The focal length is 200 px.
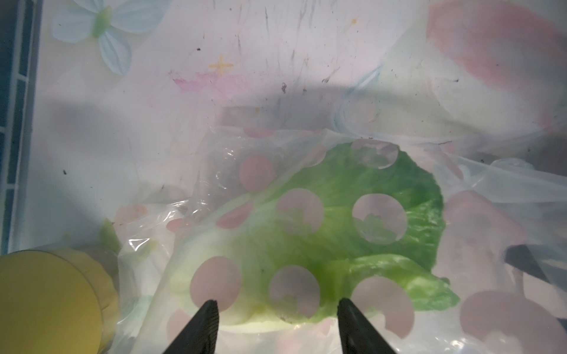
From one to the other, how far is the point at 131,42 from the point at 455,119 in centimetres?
32.7

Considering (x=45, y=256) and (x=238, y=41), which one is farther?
(x=238, y=41)

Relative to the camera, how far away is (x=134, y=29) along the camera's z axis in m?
0.195

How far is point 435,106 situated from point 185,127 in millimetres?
249

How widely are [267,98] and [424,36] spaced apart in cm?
16.3

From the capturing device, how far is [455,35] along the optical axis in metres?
0.192

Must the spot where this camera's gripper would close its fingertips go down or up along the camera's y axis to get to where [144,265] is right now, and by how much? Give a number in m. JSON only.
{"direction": "down", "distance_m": 0.021}

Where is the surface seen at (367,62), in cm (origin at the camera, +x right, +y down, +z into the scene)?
(8.8, -11.7, 19.4)

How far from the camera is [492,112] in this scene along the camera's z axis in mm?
194

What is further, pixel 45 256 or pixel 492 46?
pixel 492 46

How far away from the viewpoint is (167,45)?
0.196m

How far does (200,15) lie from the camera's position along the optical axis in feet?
0.639

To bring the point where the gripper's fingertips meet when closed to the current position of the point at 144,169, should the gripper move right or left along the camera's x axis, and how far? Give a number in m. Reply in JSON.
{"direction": "left", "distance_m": 0.134}

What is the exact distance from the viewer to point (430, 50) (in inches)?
7.60

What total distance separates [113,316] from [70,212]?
0.111m

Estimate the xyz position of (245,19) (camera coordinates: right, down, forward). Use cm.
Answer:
(-3.1, -15.6, 19.5)

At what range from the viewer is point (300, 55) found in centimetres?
19.5

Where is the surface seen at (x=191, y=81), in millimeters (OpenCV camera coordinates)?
(-85, -101, 197)

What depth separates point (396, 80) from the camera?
0.194 metres

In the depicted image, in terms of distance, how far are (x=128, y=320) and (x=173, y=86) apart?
0.748ft

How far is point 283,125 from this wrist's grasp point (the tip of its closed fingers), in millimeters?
150

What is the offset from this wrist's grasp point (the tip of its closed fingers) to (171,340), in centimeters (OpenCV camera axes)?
(-7.0, 4.2, 3.5)

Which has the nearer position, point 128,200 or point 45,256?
point 45,256

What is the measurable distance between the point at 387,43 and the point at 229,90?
0.162m

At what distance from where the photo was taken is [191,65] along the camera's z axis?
7.74 inches
